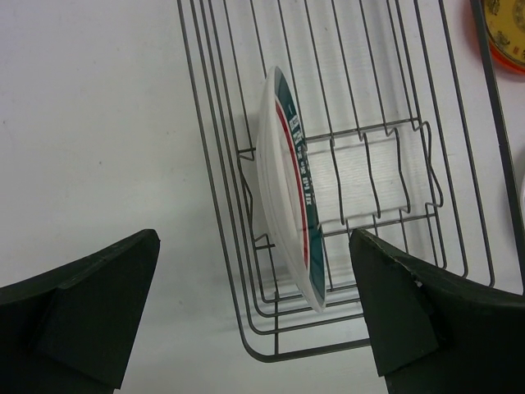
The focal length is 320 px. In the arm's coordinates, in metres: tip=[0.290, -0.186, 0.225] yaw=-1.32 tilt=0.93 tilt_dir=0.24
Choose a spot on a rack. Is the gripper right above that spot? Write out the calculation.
Rack: at (387, 121)
Where the gripper would land: (258, 224)
Gap right in the image ≈ 0.151 m
Gap up in the image ≈ 0.119 m
Image right, in the arm's axes = (cos(yaw), sin(yaw)) = (cos(-1.32), sin(-1.32)) = (0.248, -0.969)
Image up, in the arm's axes = (-sin(yaw), cos(yaw)) = (0.969, 0.248)
Move = gap right × image right + gap up × image up = 0.151 × (0.248, -0.969) + 0.119 × (0.969, 0.248) = (0.153, -0.117) m
Goal = tip + move = (0.290, -0.186) + (0.153, -0.117) = (0.443, -0.303) m
Length of the move = √(0.153² + (-0.117)²) = 0.193 m
Lined up (within 0.02 m)? 0.193 ≥ 0.02, so no
